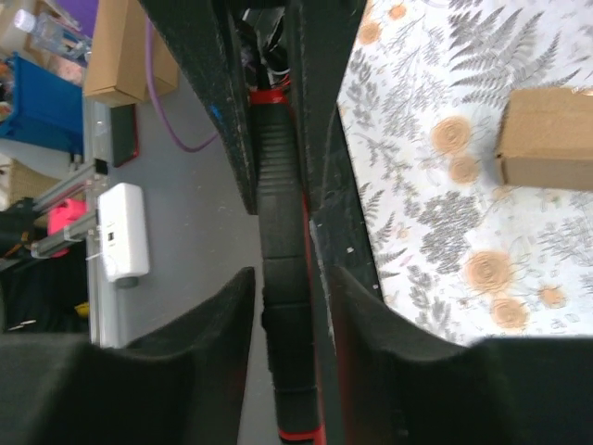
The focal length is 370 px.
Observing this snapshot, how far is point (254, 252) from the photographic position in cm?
51.0

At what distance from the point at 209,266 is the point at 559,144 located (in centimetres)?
45.1

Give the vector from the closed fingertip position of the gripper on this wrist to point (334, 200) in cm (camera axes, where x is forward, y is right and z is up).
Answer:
(30.6, 4.8, 5.1)

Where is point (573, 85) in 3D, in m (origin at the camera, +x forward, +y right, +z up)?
(0.333, 0.256, 0.130)

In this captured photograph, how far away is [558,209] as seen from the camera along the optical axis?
0.328m

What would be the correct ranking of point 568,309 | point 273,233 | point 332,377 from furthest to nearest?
point 332,377 > point 568,309 > point 273,233

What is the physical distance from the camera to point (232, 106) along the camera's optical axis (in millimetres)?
106

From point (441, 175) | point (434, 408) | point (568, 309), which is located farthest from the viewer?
point (441, 175)

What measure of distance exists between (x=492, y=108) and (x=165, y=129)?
0.523m

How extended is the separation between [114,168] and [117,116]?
0.105m

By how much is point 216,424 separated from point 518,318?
0.343 m

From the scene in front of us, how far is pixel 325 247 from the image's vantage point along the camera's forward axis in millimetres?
451

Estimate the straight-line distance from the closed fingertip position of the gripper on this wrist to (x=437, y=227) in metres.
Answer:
0.278

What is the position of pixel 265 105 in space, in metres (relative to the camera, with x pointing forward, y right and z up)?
(0.126, -0.011, 0.042)

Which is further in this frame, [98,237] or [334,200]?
[98,237]

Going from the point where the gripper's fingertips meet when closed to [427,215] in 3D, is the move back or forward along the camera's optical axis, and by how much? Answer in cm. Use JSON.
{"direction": "forward", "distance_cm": 24.0}

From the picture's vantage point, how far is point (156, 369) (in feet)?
0.147

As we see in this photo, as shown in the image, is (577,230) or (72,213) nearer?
(577,230)

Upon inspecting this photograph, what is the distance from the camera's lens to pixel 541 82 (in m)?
0.347

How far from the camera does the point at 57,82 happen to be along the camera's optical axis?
1.965 meters

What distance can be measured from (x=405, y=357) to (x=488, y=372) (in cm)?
2.3

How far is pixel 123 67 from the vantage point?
561 millimetres

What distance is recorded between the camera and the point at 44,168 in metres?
2.052

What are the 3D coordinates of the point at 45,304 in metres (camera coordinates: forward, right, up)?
(0.895, -0.624, -0.194)

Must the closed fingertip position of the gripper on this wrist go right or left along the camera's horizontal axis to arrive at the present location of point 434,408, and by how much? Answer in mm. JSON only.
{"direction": "right", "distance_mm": 19}

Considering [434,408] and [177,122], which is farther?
[177,122]

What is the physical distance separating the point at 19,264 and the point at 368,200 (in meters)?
0.872
